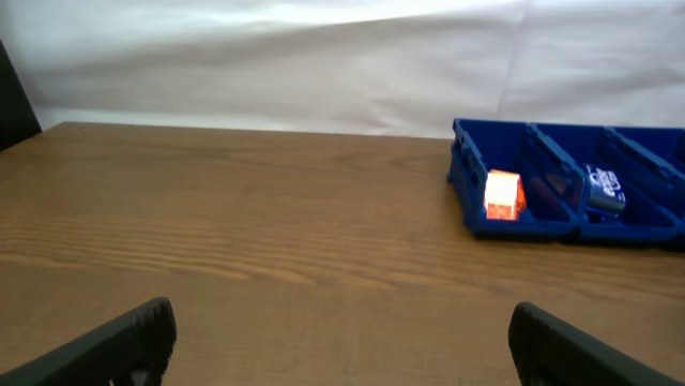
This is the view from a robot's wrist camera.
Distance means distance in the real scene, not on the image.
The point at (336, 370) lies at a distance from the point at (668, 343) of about 26.3 cm.
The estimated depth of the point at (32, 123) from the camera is 61.7 cm.
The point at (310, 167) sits 51.5 cm from the camera.
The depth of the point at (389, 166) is 52.0 cm.
